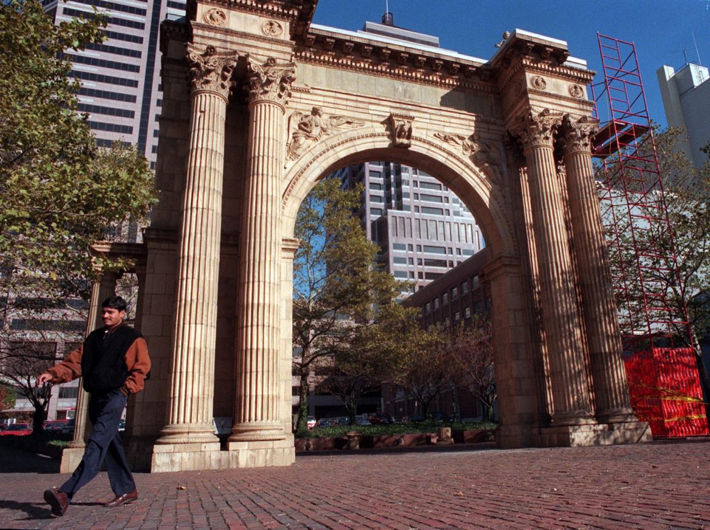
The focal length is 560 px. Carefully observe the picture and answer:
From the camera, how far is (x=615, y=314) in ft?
60.3

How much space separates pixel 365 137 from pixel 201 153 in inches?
249

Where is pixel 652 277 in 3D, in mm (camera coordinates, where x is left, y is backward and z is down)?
(-14401, -26969, 595)

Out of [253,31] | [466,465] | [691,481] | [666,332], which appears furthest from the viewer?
[666,332]

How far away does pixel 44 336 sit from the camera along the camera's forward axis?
86.8 feet

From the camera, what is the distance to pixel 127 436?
15242 mm

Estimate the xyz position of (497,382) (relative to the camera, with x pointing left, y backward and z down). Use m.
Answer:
(-5.00, -19.55, 4.12)

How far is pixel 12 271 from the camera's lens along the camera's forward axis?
62.3 feet

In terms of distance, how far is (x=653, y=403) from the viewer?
21.2 metres

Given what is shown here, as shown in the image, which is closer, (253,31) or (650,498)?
(650,498)

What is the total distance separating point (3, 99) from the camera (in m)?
12.9

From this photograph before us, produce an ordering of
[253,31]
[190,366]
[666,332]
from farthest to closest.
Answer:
[666,332]
[253,31]
[190,366]

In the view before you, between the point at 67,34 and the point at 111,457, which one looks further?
the point at 67,34

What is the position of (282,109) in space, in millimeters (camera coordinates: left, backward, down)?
(2183, -16875, -4705)

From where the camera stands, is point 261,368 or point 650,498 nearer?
point 650,498

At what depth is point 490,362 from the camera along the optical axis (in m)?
40.2

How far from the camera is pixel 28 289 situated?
22250 millimetres

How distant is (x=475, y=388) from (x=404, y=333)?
17.2 m

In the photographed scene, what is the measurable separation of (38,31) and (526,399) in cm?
1791

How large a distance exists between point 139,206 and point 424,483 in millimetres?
10072

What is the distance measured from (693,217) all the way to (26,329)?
37.8 metres

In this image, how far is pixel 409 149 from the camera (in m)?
19.9

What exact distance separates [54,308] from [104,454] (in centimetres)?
2164
